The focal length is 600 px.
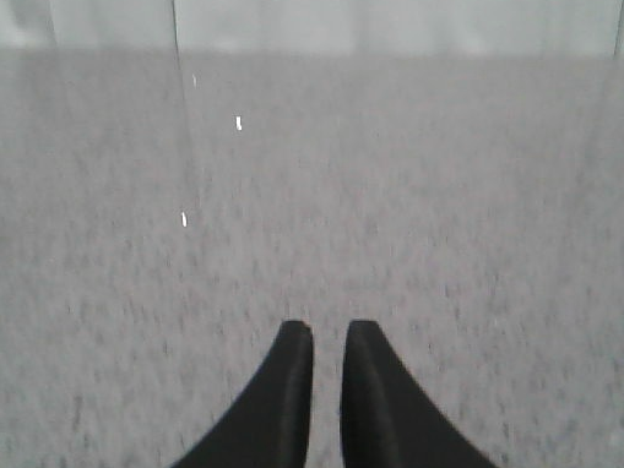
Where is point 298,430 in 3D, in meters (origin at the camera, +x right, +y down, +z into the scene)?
(-0.002, 0.025, 0.079)

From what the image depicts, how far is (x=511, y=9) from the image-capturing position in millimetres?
573

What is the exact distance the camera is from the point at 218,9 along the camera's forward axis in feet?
1.89

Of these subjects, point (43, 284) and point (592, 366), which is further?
point (43, 284)

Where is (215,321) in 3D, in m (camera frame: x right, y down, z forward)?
(-0.039, 0.035, 0.249)

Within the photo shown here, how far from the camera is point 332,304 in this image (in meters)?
0.26

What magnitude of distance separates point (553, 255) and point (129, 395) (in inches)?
7.75

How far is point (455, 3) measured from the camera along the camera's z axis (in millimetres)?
575

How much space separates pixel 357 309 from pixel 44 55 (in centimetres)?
46.2

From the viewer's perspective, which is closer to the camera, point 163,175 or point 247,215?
point 247,215

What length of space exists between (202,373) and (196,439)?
0.03 metres

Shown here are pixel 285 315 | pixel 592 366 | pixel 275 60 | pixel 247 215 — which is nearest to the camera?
pixel 592 366

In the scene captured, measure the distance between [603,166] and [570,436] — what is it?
22.6 cm

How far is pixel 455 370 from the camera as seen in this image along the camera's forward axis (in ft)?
0.73

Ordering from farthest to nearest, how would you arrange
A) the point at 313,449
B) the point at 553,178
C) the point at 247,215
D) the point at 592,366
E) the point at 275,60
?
the point at 275,60 > the point at 553,178 > the point at 247,215 > the point at 592,366 > the point at 313,449

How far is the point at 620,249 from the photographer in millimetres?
292

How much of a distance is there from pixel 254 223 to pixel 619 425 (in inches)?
7.29

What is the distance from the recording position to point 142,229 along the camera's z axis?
1.015 ft

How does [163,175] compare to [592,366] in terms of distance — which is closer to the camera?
[592,366]

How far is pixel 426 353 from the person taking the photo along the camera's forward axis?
23.2 cm

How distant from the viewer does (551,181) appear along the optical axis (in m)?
0.35

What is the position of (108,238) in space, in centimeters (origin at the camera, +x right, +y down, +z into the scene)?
(-10.0, 0.2, 30.3)

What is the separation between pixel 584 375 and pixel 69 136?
343 mm
